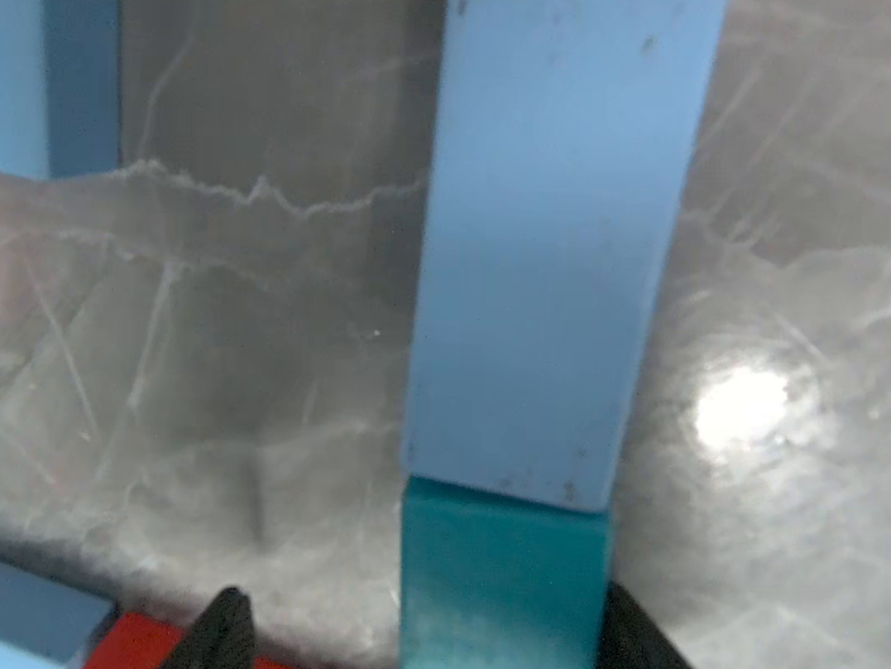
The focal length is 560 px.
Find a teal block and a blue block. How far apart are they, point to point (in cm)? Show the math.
Teal block: pixel (505, 564), depth ≈ 7.7 cm
Blue block: pixel (576, 56), depth ≈ 5.9 cm
Offset in the image plane ≈ 5.8 cm
Depth offset = 7.7 − 5.9 = 1.8 cm
Straight-line distance = √(offset in the image plane² + depth offset²) = √(5.8² + 1.8²) = 6.1 cm
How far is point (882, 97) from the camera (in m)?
0.067
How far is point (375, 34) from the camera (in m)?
0.075
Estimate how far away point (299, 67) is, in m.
0.078
